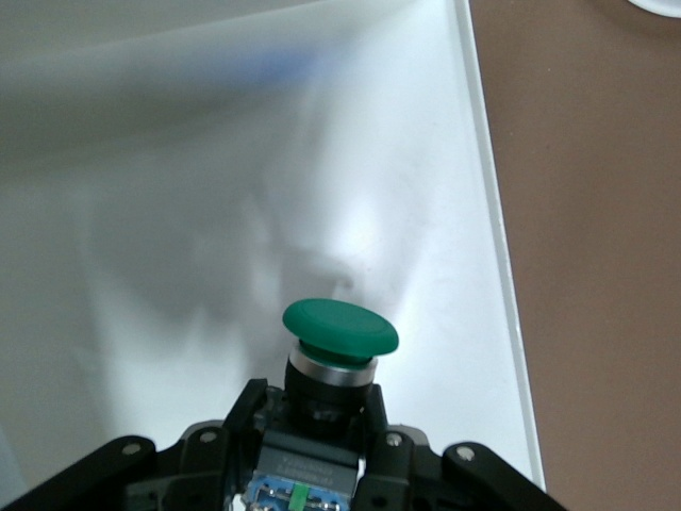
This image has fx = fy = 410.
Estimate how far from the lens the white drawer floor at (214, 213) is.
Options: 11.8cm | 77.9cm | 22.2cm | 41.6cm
22.2cm
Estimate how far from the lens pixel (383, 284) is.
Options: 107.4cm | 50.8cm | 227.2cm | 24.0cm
24.0cm
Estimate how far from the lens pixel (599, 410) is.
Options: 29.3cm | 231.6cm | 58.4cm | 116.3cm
29.3cm
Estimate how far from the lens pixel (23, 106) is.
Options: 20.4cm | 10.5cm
20.4cm
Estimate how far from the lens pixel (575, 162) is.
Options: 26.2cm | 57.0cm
26.2cm
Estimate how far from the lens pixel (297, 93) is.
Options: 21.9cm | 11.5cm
21.9cm
